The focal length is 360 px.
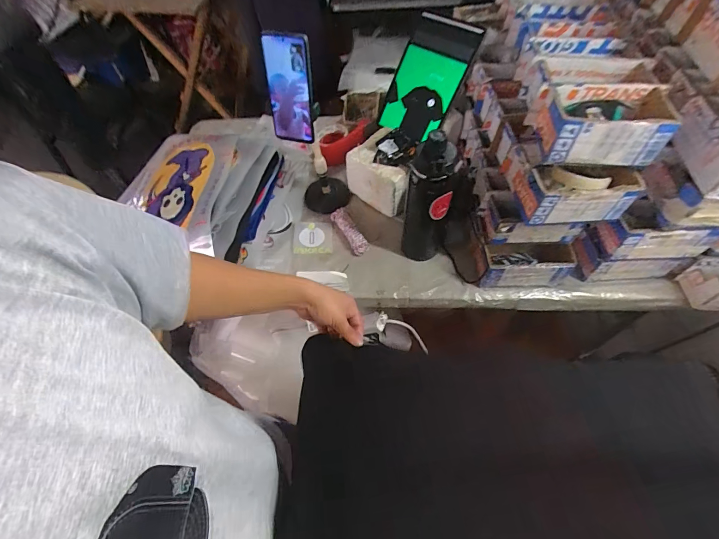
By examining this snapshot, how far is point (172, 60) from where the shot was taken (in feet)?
6.303

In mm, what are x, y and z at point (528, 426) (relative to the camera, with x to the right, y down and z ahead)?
(250, 232, 532)

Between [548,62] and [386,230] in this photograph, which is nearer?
[548,62]

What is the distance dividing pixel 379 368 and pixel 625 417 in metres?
0.347

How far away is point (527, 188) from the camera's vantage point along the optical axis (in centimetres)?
56.5

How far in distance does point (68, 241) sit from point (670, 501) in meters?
0.688

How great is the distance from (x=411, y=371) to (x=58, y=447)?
473 millimetres

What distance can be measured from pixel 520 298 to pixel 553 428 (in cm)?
26.2

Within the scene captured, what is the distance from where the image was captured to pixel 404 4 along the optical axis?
1.424 meters

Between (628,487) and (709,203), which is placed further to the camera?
(709,203)

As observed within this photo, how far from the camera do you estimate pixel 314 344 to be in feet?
1.931

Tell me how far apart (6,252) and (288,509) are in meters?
0.537

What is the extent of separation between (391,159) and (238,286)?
0.461 metres

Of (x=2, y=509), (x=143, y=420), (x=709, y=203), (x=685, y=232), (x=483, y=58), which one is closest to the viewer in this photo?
(x=2, y=509)

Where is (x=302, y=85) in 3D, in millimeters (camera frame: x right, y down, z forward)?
(-94, -301, 590)

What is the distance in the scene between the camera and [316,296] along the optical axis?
53.0cm

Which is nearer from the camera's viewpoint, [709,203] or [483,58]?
[709,203]

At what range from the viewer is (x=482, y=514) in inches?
20.05

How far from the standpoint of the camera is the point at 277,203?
87.4cm

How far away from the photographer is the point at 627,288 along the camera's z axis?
71.3 centimetres

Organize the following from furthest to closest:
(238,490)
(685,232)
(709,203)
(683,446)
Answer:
(685,232) → (709,203) → (683,446) → (238,490)

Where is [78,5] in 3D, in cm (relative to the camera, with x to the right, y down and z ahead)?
(-149.5, -140.2, 191.4)

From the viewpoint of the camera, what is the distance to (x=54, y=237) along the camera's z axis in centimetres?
21.4
